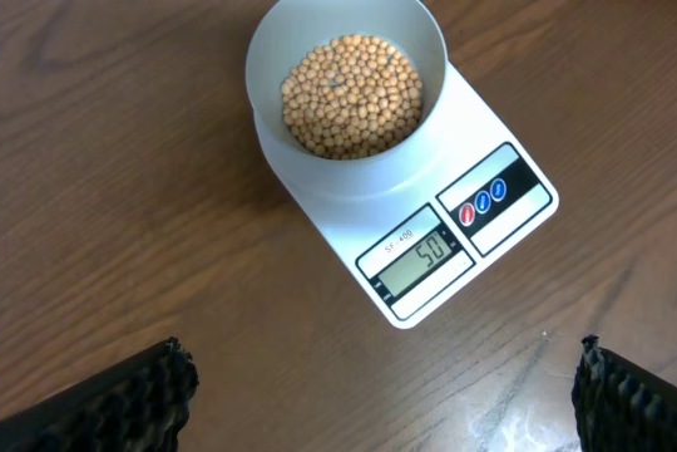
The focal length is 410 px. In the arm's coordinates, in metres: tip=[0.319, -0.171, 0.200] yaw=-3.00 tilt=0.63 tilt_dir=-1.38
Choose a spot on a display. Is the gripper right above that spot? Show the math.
Display: pixel (429, 251)
Spot straight below the gripper: (394, 323)
Gap right in the picture ≈ 0.024 m
Gap up in the picture ≈ 0.050 m
Picture right, in the arm's axes = (cos(yaw), sin(yaw)) = (cos(-3.00), sin(-3.00)) = (-0.990, -0.141)
Picture up, in the arm's axes = (-sin(yaw), cos(yaw)) = (0.141, -0.990)
Move = gap right · picture right + gap up · picture up = 0.024 · (-0.990, -0.141) + 0.050 · (0.141, -0.990) = (-0.017, -0.053) m
New position = tip + move = (0.319, -0.171) + (-0.017, -0.053) = (0.302, -0.224) m
Distance to move = √((-0.017)² + (-0.053)²) = 0.056 m
Lined up (within 0.02 m)? 0.056 ≥ 0.02, so no
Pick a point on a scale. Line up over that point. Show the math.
Scale: pixel (421, 211)
Spot straight below the gripper: (394, 323)
Gap right in the picture ≈ 0.019 m
Gap up in the picture ≈ 0.077 m
Picture right, in the arm's axes = (cos(yaw), sin(yaw)) = (cos(-3.00), sin(-3.00)) = (-0.990, -0.141)
Picture up, in the arm's axes = (-sin(yaw), cos(yaw)) = (0.141, -0.990)
Move = gap right · picture right + gap up · picture up = 0.019 · (-0.990, -0.141) + 0.077 · (0.141, -0.990) = (-0.008, -0.079) m
New position = tip + move = (0.319, -0.171) + (-0.008, -0.079) = (0.311, -0.250) m
Distance to move = √((-0.008)² + (-0.079)²) = 0.079 m
Lined up before the move (within 0.02 m)? 0.079 ≥ 0.02, so no
